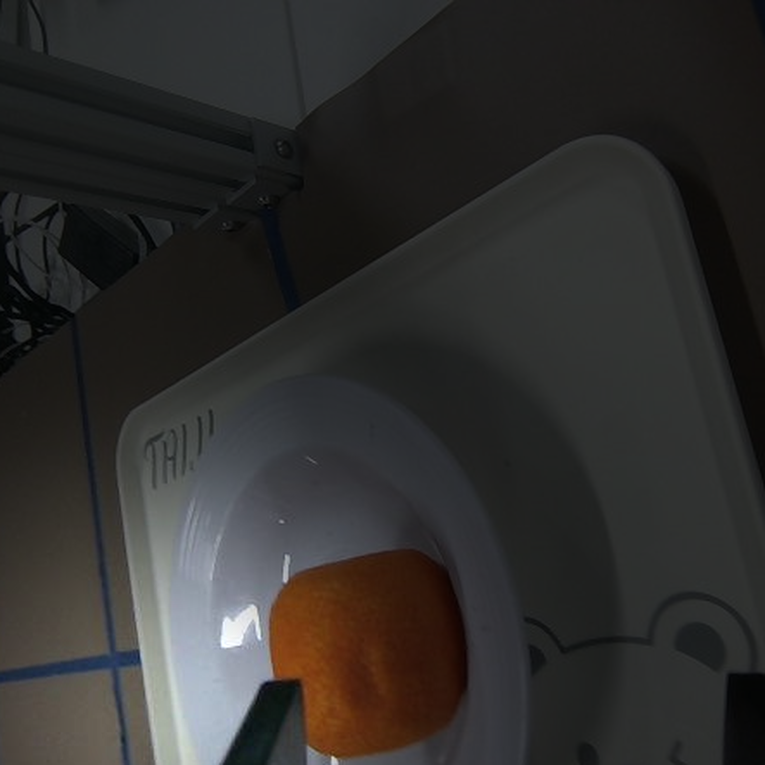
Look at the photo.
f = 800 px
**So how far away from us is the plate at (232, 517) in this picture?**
The estimated depth of the plate at (232, 517) from the camera is 38.4 centimeters.

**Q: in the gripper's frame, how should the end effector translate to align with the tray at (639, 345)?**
The planar move that aligns the end effector with the tray at (639, 345) is 5.1 centimeters right and 6.8 centimeters up.

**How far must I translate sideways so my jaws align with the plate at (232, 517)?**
The side-to-side move that centers the gripper on the plate at (232, 517) is 11.7 centimeters left.

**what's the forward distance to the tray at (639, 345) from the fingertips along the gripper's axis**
The fingertips would draw even with the tray at (639, 345) after a forward move of 11.6 centimeters.

